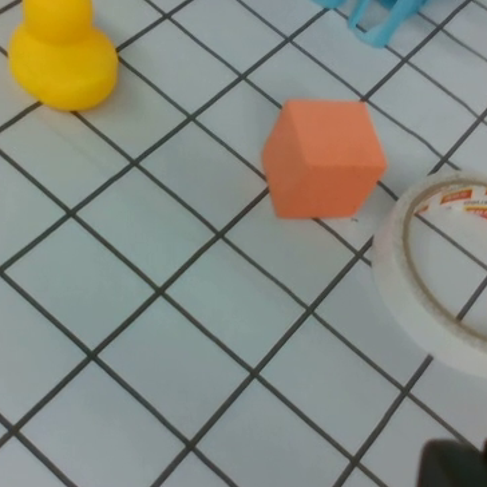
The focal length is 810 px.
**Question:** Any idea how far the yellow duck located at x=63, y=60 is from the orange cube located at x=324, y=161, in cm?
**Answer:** I get 12 centimeters.

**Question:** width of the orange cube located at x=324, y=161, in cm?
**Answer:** roughly 5 centimeters

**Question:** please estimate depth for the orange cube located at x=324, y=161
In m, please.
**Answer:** Around 0.32 meters.

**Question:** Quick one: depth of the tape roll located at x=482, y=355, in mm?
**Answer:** That's 322 millimeters.

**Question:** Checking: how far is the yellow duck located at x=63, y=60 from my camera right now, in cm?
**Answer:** Maybe 34 centimeters.

